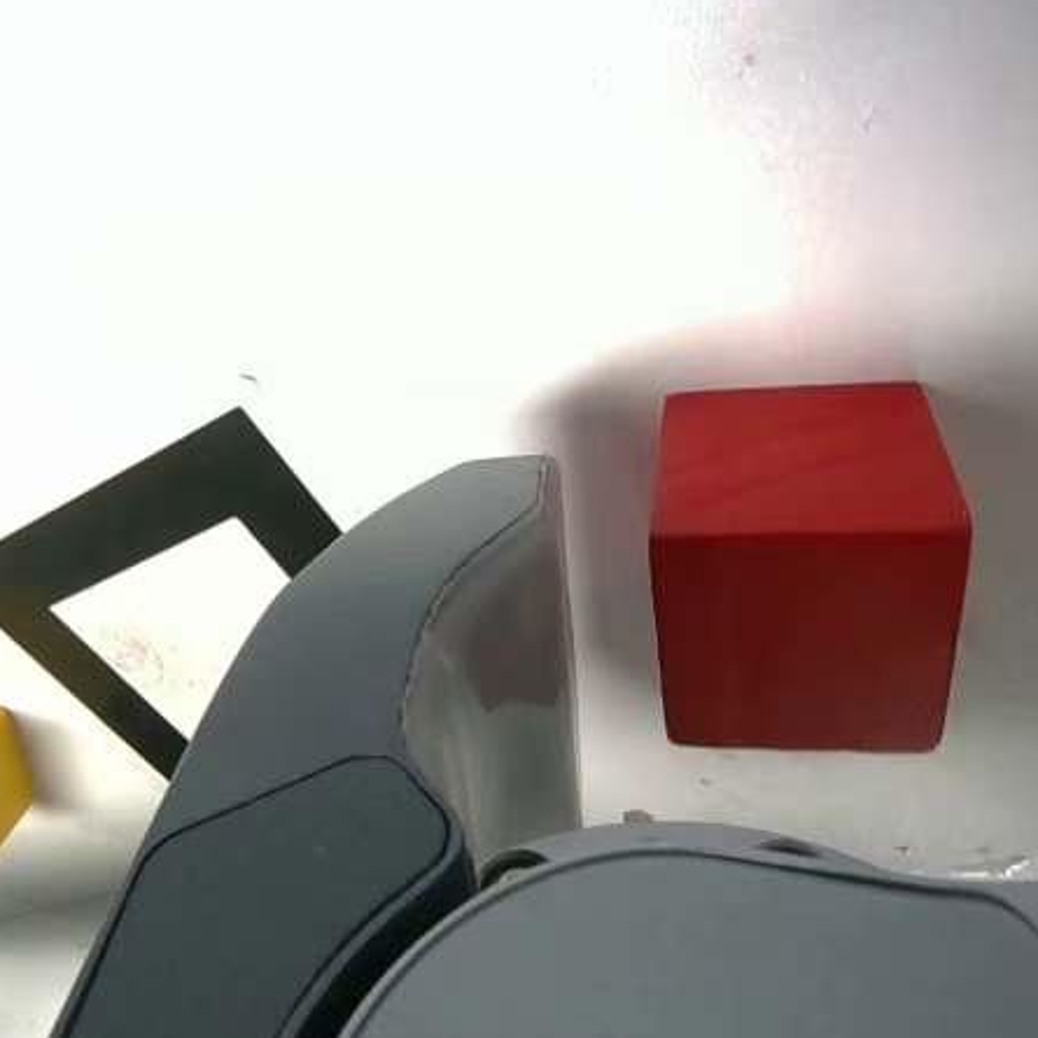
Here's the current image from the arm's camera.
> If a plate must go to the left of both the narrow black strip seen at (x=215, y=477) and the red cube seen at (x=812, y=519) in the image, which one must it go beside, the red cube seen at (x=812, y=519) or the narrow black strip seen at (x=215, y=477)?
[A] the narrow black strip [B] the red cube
A
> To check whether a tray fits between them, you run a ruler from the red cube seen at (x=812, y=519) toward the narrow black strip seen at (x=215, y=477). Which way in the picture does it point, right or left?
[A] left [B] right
A
